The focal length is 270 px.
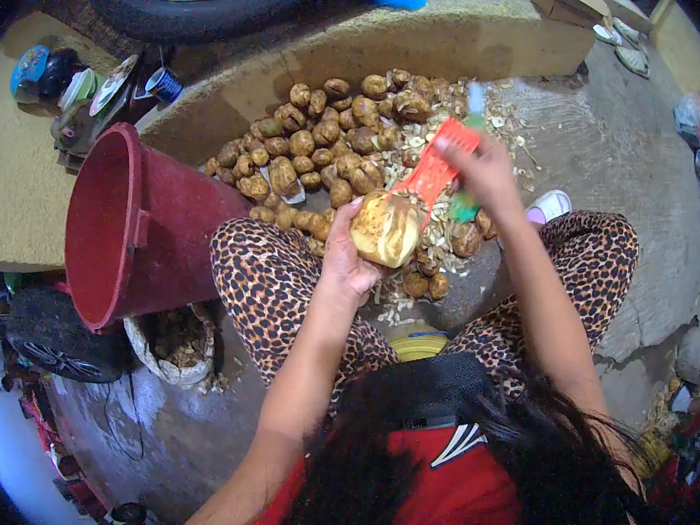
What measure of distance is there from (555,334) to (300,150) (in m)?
0.730

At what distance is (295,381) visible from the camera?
298mm

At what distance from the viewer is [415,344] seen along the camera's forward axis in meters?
0.460

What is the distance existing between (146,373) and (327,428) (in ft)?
4.183

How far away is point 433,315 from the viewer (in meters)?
0.734

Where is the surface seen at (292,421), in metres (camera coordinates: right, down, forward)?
(-0.071, 0.196, 0.287)

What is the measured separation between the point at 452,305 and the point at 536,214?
1.148 feet

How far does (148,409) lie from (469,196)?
1.554 meters

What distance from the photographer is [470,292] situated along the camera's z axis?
707mm

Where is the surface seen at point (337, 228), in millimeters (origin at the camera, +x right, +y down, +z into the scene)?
(-14, -39, 311)

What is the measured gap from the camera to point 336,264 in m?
0.311

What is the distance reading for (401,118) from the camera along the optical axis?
2.191 feet

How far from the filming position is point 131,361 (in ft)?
3.336

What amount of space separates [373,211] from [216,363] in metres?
0.846

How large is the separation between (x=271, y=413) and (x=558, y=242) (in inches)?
19.14

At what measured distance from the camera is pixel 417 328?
2.437 ft

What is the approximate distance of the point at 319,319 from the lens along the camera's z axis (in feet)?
1.015

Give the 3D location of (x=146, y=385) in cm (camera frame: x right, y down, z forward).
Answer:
(-100.0, 60.6, 94.0)
